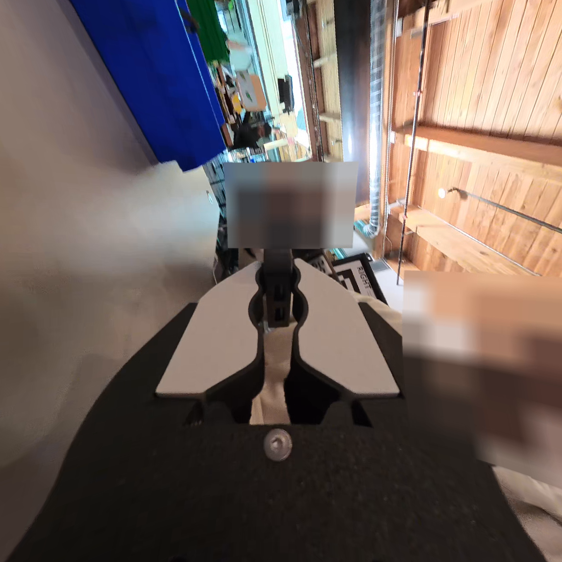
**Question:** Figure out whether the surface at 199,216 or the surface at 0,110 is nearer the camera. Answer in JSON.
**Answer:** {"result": "surface at 0,110"}

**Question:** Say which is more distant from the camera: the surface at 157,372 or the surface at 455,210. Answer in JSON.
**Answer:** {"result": "surface at 455,210"}

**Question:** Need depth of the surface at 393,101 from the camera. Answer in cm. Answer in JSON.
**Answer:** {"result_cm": 362.1}

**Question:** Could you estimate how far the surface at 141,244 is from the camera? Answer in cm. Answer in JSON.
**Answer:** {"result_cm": 24.5}

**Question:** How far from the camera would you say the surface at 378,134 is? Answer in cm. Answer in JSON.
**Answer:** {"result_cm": 346.4}

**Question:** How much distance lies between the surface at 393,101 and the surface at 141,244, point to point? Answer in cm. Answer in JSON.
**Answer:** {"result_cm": 472.5}

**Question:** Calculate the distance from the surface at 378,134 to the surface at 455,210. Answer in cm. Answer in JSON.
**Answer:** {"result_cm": 159.0}

